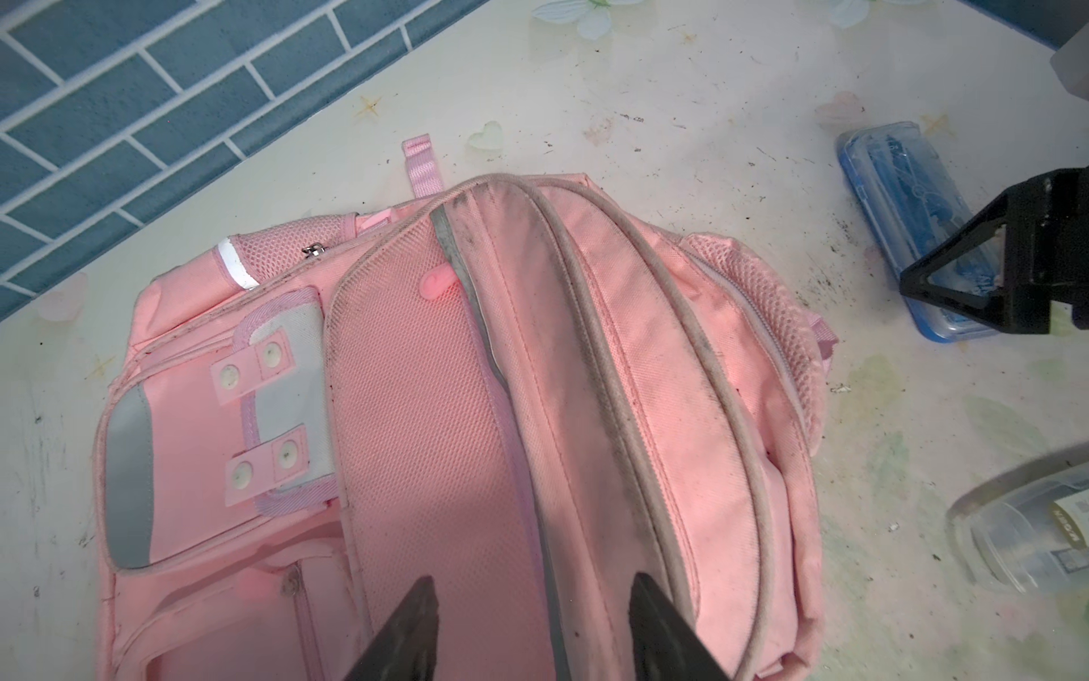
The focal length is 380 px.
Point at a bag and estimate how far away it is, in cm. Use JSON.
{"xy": [489, 389], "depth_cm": 17.4}
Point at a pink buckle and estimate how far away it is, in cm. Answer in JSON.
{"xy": [277, 459], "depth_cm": 21.9}
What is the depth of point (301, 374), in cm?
22.7
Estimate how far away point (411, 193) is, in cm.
34.6
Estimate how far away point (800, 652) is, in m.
0.162
